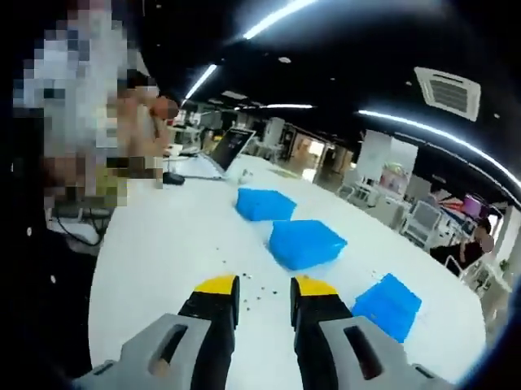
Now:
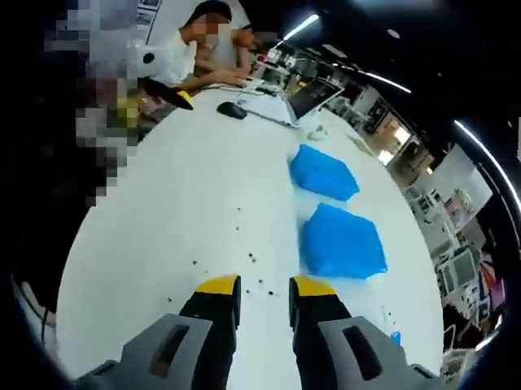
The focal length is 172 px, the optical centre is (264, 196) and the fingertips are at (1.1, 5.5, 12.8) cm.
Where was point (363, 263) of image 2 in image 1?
[327, 248]
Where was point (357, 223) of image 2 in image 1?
[308, 224]
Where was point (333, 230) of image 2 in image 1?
[292, 235]
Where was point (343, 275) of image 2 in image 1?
[317, 262]
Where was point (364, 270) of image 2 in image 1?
[330, 252]
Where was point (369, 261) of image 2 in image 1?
[331, 244]
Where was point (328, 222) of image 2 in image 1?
[285, 231]
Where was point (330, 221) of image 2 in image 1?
[286, 230]
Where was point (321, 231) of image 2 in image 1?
[284, 240]
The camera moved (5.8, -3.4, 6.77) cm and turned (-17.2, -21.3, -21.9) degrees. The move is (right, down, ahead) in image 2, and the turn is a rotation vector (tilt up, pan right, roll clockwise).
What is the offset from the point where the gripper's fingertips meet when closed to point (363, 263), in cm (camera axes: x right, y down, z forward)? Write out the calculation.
In image 1: (327, 248)
Lens distortion: too large to triangulate
Depth by eye ≈ 23.7 cm
Right of the camera ≈ 16.4 cm
Down from the camera ≈ 11.2 cm
From the fingertips = (right, down, depth) − fingertips = (16.4, 11.2, 23.7) − (1.1, 5.5, 12.8) = (15.3, 5.7, 10.9) cm
Between the fingers? no
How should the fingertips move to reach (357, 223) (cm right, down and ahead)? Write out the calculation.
In image 1: (308, 224)
Lens distortion: too large to triangulate
Depth by eye ≈ 30.5 cm
Right of the camera ≈ 18.5 cm
Down from the camera ≈ 5.3 cm
From the fingertips = (right, down, depth) − fingertips = (18.5, 5.3, 30.5) − (1.1, 5.5, 12.8) = (17.4, -0.2, 17.7) cm
Between the fingers? no
